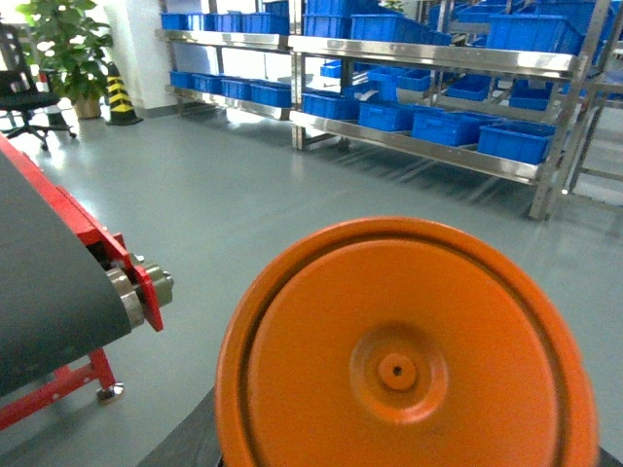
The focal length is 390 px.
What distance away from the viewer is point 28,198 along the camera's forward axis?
68.4 cm

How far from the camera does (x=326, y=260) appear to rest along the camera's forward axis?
80 millimetres

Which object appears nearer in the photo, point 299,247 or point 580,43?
point 299,247

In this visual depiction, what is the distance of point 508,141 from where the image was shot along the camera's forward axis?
86.77 inches

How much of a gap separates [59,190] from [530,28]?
215.9 centimetres

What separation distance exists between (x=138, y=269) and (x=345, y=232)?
49.1cm

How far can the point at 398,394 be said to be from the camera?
7.7cm

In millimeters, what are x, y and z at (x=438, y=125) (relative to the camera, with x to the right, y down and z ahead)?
(760, -737, 2465)

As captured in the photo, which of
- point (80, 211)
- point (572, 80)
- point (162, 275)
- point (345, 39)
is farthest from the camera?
point (345, 39)

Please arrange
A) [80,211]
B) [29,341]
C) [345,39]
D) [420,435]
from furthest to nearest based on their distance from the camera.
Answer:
1. [345,39]
2. [80,211]
3. [29,341]
4. [420,435]

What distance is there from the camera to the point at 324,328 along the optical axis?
81 mm

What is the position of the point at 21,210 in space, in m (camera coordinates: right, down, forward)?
(-0.489, -0.053, 0.645)

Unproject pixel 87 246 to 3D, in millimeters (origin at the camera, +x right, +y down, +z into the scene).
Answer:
(-351, 6, 595)

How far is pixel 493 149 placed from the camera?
7.459ft

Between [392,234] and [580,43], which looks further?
[580,43]

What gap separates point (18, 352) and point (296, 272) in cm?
47.6

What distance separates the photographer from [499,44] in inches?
79.52

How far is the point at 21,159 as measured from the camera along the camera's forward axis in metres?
0.855

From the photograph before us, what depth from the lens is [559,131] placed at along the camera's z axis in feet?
6.869

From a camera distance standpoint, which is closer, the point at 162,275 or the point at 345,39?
the point at 162,275

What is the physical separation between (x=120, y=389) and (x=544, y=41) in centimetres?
236.9

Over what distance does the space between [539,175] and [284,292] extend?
2.536m
